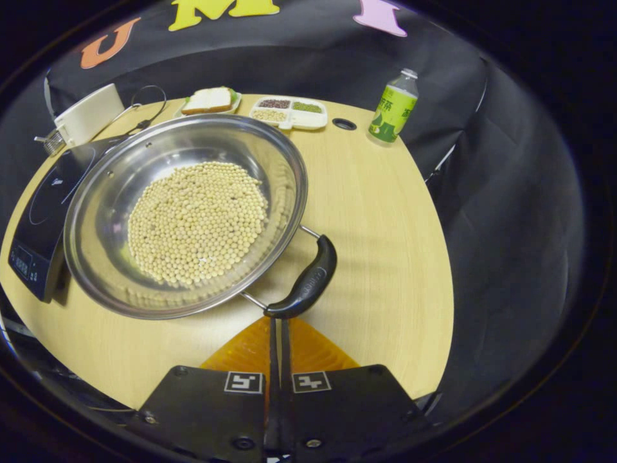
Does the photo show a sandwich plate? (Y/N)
Y.
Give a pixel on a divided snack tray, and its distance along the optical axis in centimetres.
column 290, row 112, 36.9 cm
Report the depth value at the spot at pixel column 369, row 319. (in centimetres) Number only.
19.9
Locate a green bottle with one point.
column 391, row 106
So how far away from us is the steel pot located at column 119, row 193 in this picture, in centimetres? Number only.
18.4
